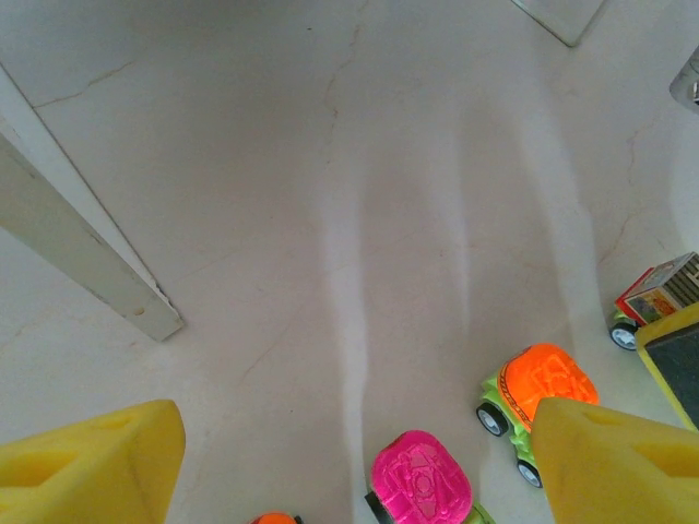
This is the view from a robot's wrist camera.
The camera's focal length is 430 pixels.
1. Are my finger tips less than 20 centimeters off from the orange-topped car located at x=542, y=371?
Yes
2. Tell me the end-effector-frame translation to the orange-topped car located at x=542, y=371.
Right 6.1 centimeters; down 2.2 centimeters; forward 4.3 centimeters
